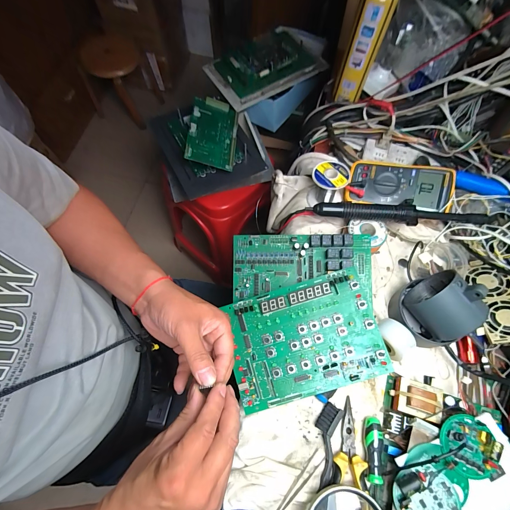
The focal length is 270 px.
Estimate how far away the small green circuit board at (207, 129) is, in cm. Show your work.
Opposite edges: (219, 100), (208, 166)
Actual size ≈ 17.3 cm
Apparent size = sqrt((219 - 208)^2 + (166 - 100)^2) = 67 px
Depth = focal length * actual size / apparent size = 270 * 17.3 / 67 = 69.7 cm
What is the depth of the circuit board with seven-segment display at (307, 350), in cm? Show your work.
Opposite edges: (233, 368), (378, 326)
Actual size ≈ 21.9 cm
Apparent size = sqrt((378 - 233)^2 + (368 - 326)^2) = 151 px
Depth = focal length * actual size / apparent size = 270 * 21.9 / 151 = 39.2 cm
